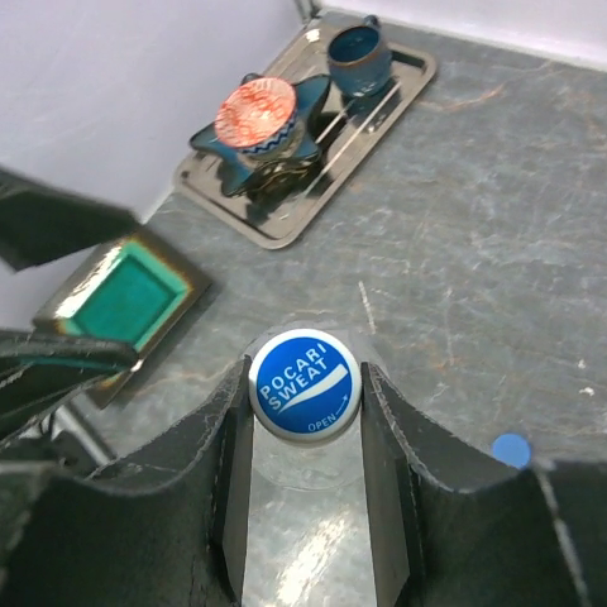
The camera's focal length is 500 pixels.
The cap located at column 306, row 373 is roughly 2.9 cm across.
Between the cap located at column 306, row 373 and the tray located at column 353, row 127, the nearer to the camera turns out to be the cap.
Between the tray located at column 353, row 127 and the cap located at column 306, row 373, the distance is 60.4 cm.
